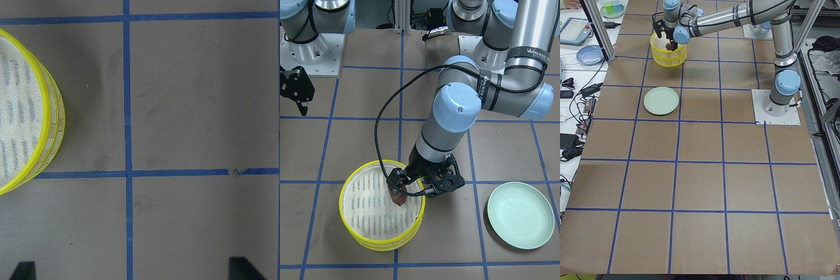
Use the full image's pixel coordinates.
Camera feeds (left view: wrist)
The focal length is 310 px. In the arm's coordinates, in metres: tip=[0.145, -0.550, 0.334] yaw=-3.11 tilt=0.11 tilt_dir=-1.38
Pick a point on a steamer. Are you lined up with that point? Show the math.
Steamer: at (48, 88)
Where the gripper would land: (118, 189)
Gap right in the picture ≈ -0.084 m
Gap up in the picture ≈ 0.134 m
Picture right, in the arm's axes = (cos(yaw), sin(yaw)) = (cos(-3.11), sin(-3.11)) = (-1.000, -0.032)
Picture up, in the arm's axes = (-sin(yaw), cos(yaw)) = (0.032, -1.000)
Move = gap right × picture right + gap up × picture up = -0.084 × (-1.000, -0.032) + 0.134 × (0.032, -1.000) = (0.088, -0.131) m
Target = tip + move = (0.145, -0.550) + (0.088, -0.131) = (0.233, -0.681) m
Distance to move = √(0.088² + (-0.131)²) = 0.158 m
Lined up (within 0.02 m)? 0.158 ≥ 0.02, so no
